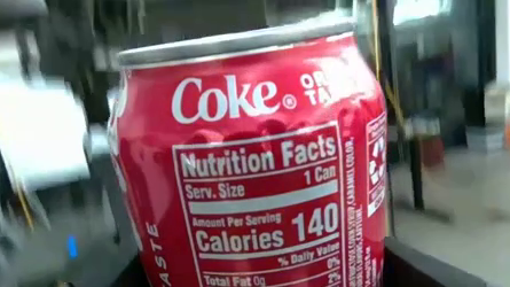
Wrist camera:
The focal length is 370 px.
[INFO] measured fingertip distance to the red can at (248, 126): 2.2in
